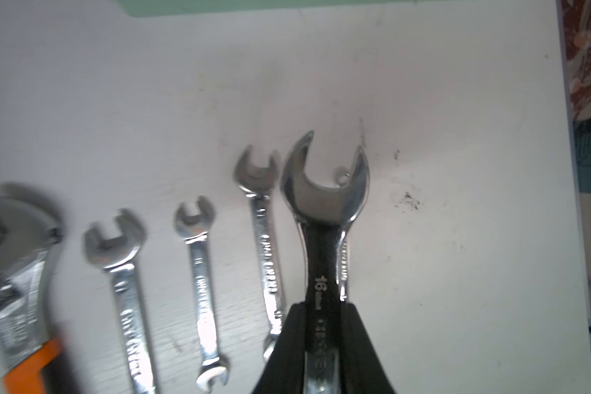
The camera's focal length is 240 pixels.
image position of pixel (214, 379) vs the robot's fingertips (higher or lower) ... lower
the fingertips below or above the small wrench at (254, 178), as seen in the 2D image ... below
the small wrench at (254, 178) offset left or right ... left 5 cm
